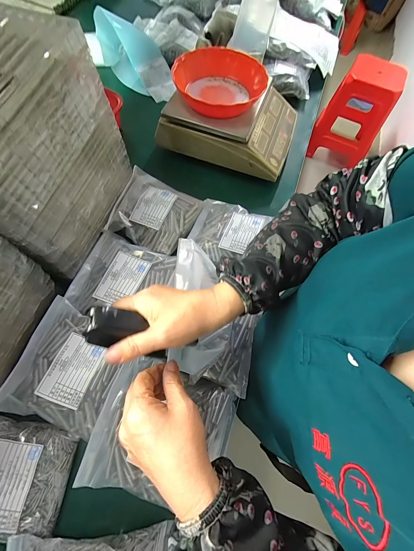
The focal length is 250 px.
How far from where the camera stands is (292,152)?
28.48 inches

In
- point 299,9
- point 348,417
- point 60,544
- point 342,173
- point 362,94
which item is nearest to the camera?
point 348,417

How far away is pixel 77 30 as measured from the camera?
12.91 inches

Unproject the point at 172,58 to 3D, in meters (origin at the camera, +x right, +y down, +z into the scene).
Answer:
(-0.113, -0.720, 0.815)

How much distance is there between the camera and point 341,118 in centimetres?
200.7

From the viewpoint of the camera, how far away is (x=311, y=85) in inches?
35.00

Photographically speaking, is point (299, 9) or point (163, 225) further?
point (299, 9)

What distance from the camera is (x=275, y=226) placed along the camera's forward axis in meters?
0.26

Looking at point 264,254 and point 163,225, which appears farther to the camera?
point 163,225

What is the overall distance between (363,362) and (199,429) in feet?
0.45

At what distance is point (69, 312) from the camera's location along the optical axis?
44.7 cm

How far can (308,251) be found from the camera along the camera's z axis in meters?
0.25

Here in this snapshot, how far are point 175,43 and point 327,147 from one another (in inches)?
60.59

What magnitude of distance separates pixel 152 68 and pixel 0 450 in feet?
3.36

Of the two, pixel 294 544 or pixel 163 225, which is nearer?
pixel 294 544

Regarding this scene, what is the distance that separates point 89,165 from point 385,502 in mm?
529

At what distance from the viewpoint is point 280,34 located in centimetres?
97.8

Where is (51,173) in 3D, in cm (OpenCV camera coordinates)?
(-21.9, -14.4, 34.8)

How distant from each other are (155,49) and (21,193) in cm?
77.0

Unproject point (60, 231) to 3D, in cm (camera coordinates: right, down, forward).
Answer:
(-24.0, -7.3, 40.5)

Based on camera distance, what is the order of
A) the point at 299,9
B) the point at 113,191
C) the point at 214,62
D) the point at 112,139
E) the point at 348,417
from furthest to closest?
the point at 299,9 > the point at 214,62 > the point at 113,191 > the point at 112,139 > the point at 348,417

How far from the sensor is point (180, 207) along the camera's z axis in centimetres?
54.6

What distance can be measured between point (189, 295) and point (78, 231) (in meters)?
0.32
